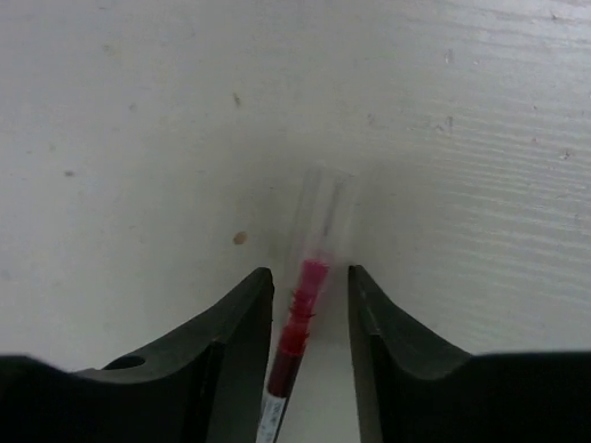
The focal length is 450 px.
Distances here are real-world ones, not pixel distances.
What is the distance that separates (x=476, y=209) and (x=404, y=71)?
0.047 meters

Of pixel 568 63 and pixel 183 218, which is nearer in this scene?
pixel 568 63

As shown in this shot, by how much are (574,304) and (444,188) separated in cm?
5.4

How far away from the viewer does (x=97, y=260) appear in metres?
0.179

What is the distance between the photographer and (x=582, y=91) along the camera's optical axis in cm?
12.0

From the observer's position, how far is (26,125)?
0.174 metres

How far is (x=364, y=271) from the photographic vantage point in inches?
5.32

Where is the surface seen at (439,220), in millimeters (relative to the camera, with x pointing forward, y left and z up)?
(139, -45, 0)

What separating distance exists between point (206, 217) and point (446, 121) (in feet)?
0.284

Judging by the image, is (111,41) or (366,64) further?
(111,41)

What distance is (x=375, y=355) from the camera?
0.079 meters

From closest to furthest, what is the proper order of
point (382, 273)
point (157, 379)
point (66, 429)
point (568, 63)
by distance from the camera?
point (66, 429)
point (157, 379)
point (568, 63)
point (382, 273)

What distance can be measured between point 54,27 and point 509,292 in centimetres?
17.8

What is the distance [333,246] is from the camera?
0.495 feet

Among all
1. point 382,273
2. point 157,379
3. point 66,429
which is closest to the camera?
point 66,429

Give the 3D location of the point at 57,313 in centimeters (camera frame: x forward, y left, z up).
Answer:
(19.0, 9.7, -3.8)

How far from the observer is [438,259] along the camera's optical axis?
0.142 meters

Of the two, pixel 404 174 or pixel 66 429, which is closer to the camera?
pixel 66 429

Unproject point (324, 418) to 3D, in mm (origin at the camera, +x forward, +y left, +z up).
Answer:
(167, -11, -73)

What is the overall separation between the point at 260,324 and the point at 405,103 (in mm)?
77

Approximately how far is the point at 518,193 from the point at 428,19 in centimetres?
5.8

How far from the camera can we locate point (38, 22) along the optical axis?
0.532 feet

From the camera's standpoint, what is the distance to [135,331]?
182 millimetres
